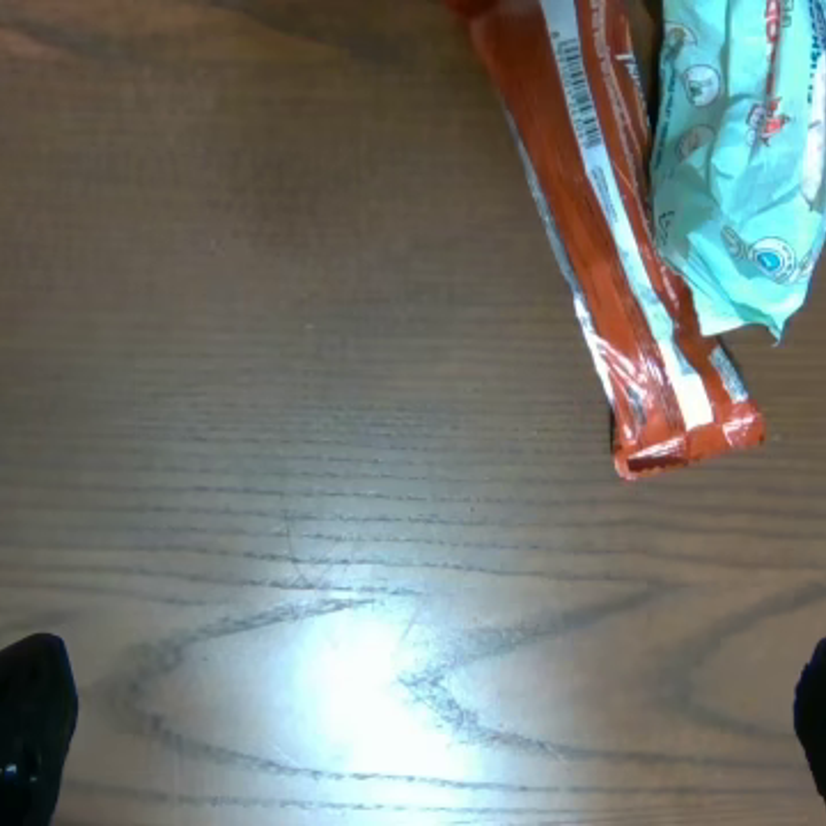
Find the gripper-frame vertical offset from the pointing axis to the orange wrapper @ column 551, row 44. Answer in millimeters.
74 up
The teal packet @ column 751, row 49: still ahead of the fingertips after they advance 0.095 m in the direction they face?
yes
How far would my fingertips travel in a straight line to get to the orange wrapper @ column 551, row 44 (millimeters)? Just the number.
187
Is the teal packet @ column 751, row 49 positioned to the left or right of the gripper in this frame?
right
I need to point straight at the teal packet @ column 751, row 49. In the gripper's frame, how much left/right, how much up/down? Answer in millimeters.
89 right, 73 up
